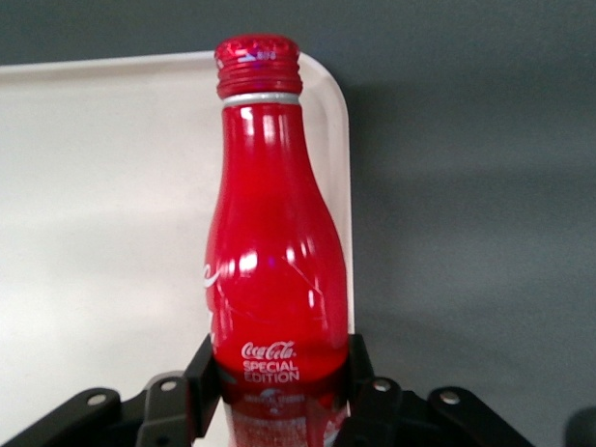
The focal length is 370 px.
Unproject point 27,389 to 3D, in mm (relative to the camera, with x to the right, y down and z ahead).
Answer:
(-156, 96, 215)

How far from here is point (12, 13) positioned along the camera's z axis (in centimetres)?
19.2

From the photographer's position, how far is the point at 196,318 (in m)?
0.202

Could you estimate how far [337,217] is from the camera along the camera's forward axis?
18.8 centimetres

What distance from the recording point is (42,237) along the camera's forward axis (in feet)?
0.669

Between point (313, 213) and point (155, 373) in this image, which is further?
point (155, 373)

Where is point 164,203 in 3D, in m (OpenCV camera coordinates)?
(-0.070, -0.011, 0.196)

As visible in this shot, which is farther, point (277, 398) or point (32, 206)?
point (32, 206)

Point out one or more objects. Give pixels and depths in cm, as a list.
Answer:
- coke bottle [271, 254]: 11.7 cm

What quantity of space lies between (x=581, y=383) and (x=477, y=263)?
0.086m

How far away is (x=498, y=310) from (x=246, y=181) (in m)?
0.152

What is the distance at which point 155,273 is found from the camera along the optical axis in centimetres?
20.1

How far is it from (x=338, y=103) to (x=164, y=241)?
0.115 meters

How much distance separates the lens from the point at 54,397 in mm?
215

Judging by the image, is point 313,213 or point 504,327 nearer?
point 313,213

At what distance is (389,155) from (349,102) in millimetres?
33

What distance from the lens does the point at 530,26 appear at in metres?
0.174

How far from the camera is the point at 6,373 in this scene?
21.5cm
